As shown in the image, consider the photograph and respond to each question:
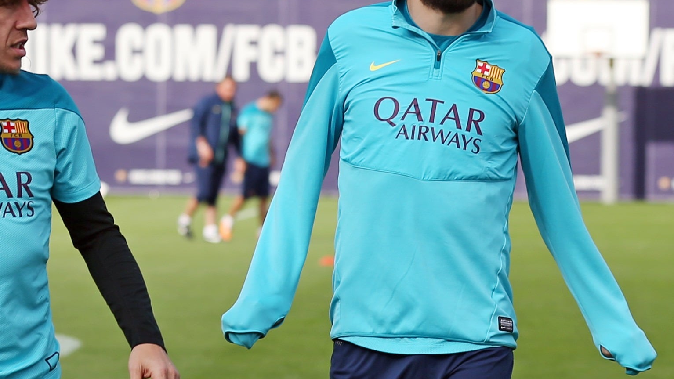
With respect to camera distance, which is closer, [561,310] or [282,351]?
[282,351]

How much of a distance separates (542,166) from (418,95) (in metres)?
0.38

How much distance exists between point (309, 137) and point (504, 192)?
51 centimetres

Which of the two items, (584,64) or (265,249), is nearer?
(265,249)

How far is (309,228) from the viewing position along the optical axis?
422 cm

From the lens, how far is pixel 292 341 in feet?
38.1

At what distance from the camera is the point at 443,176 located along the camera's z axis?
410 centimetres

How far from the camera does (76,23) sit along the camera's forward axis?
3141 cm

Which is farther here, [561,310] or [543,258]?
[543,258]

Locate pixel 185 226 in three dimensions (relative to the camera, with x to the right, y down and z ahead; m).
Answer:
(-1.89, 0.46, 20.94)

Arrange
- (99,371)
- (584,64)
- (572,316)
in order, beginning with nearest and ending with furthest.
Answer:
(99,371)
(572,316)
(584,64)

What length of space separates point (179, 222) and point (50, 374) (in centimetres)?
1953

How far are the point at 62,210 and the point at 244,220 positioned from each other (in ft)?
68.3

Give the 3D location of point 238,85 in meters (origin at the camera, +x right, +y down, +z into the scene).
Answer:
(-1.82, -1.93, 31.28)

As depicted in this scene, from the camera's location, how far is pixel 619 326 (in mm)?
4258

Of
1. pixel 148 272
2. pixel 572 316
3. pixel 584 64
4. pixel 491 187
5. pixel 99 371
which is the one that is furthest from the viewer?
pixel 584 64

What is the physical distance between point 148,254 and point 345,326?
14.5 meters

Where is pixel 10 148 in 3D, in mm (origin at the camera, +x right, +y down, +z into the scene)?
(-714, -91, 3659)

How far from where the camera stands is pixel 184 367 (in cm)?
1030

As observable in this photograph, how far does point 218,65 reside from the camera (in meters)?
31.3

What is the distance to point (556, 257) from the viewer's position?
14.6 ft

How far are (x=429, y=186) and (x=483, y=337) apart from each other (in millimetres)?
393

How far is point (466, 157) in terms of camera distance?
4112 millimetres
